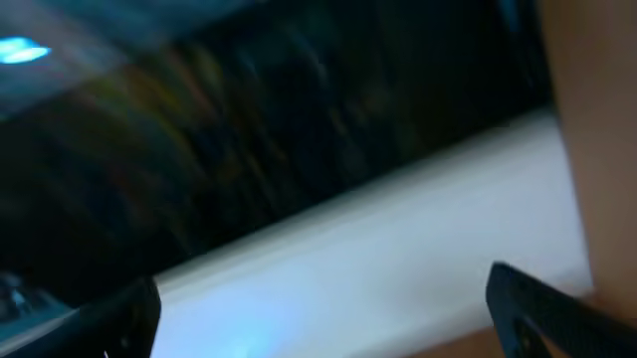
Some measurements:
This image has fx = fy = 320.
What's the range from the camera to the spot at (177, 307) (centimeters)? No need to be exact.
About 67 cm.

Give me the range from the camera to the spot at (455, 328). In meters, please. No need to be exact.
0.74 m or so.

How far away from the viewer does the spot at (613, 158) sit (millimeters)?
Around 497 mm.

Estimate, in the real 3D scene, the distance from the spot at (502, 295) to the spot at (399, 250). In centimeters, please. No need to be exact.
Looks like 60 cm.

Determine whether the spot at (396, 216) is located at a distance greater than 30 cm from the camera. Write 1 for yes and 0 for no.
1

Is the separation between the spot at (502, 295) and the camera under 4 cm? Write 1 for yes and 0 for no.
0

